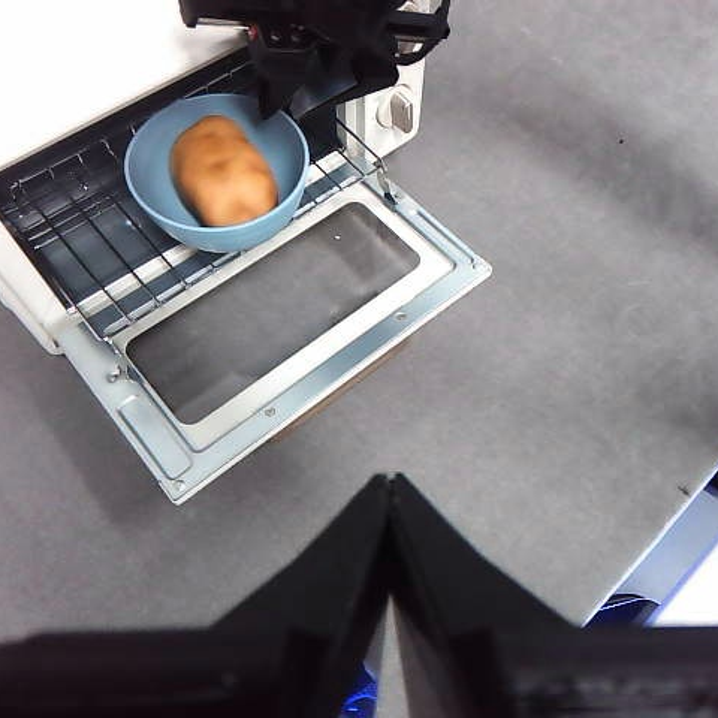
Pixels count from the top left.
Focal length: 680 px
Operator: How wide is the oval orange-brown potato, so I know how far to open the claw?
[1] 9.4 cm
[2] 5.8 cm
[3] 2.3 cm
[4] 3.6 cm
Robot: [2]
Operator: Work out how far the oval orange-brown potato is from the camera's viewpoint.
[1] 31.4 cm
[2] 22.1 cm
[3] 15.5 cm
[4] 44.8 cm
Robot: [4]
